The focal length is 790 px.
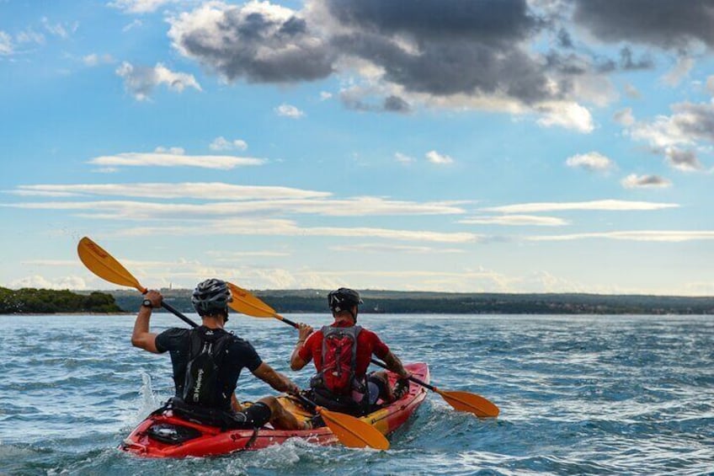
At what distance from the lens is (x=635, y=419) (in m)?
13.7

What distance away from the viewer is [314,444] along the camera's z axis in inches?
382

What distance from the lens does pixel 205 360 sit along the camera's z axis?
8188 millimetres

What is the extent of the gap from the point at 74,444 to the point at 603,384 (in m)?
13.0

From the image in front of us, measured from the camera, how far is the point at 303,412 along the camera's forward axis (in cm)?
1100

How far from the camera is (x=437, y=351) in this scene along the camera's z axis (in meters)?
30.4

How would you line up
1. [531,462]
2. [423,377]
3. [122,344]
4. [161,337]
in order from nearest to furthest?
1. [161,337]
2. [531,462]
3. [423,377]
4. [122,344]

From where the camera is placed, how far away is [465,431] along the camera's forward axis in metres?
12.4

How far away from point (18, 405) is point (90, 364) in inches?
329

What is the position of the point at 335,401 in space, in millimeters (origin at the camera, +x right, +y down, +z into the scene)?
(-294, 2234, 10766)

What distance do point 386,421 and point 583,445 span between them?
285 cm

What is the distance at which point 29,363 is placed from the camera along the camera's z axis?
22859 mm

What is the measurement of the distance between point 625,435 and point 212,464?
22.4ft

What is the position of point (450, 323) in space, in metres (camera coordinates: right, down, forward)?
(8.42, 7.77, 71.25)

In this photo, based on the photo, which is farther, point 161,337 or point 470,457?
point 470,457

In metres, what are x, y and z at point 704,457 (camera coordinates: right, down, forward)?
(4.66, 2.95, 10.56)

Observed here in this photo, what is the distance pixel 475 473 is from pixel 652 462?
2.67m

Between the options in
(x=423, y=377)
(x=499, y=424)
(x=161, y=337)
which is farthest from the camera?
(x=423, y=377)

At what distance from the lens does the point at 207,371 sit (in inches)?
324

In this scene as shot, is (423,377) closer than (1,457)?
No

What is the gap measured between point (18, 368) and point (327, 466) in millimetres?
14925

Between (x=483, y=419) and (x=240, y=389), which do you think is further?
(x=240, y=389)

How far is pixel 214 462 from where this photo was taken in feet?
27.3
